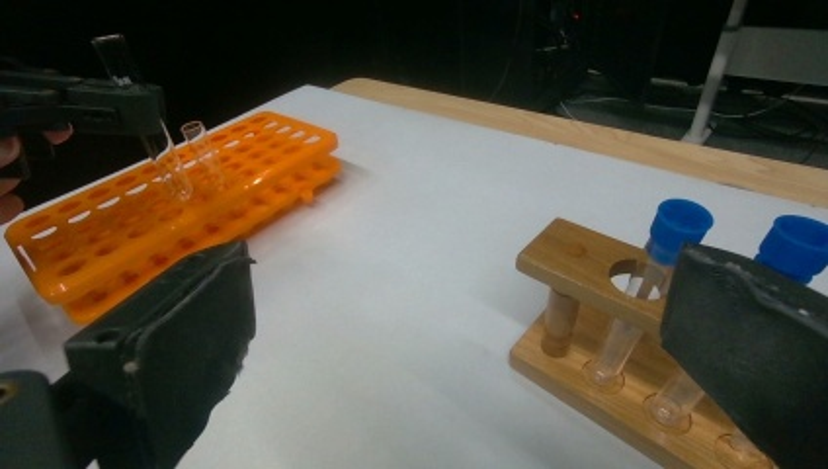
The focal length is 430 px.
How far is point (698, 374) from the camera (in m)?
0.077
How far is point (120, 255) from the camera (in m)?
0.280
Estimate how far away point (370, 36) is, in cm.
155.1
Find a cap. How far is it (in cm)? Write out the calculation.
Pixel: (682, 221)
Endpoints: (653, 258), (694, 204)
Size in pixels = √((694 − 653)² + (258 − 204)²) = 68 px
Physical size ≈ 2.2 cm
Distance from the camera = focal length × physical size / size in pixels = 430 × 2.2 / 68 = 13.9 cm
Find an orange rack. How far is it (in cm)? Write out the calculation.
Pixel: (92, 245)
Endpoints: (31, 283), (318, 127)
Size in pixels = √((318 − 31)² + (283 − 127)²) = 327 px
Physical size ≈ 24.0 cm
Distance from the camera = focal length × physical size / size in pixels = 430 × 24.0 / 327 = 31.6 cm
